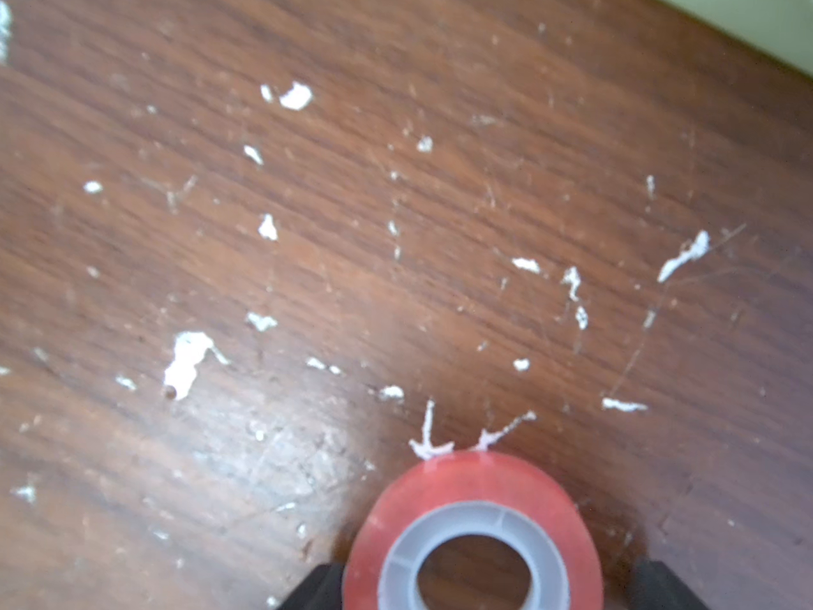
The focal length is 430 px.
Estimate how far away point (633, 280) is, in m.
0.092
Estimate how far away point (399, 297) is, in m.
0.091
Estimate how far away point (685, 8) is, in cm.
8.4
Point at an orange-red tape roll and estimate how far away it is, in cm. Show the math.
Location: (480, 490)
Edge pixels: (343, 584), (602, 584)
Apparent size = 602 − 343 = 259 px
True size ≈ 5.3 cm
Depth = focal length × true size ÷ apparent size = 430 × 5.3 ÷ 259 = 8.8 cm
